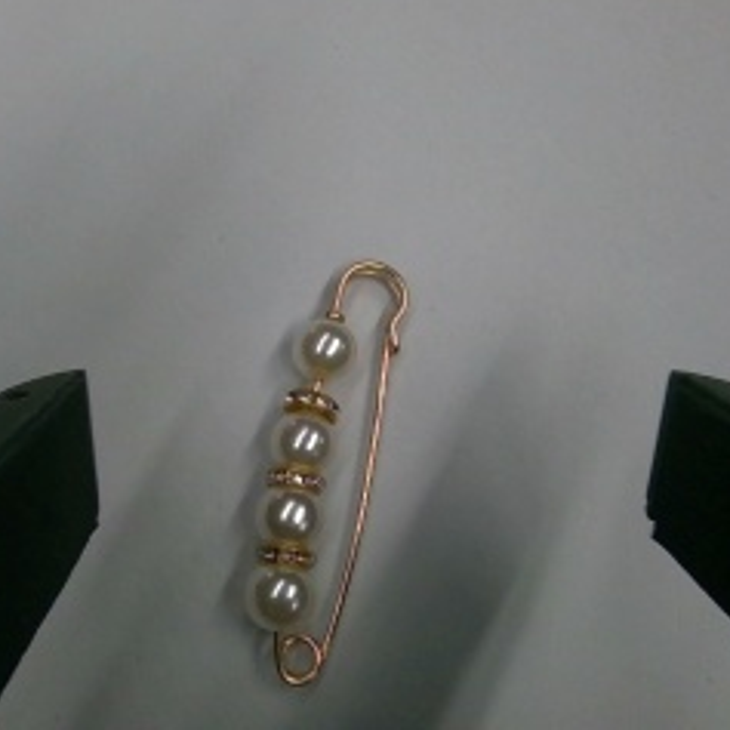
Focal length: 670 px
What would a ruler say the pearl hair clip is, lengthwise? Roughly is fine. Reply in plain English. The estimate for the length of the pearl hair clip is 0.08 metres.
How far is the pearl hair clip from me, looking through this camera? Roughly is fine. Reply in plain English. The camera sees the pearl hair clip at a depth of 0.11 metres.
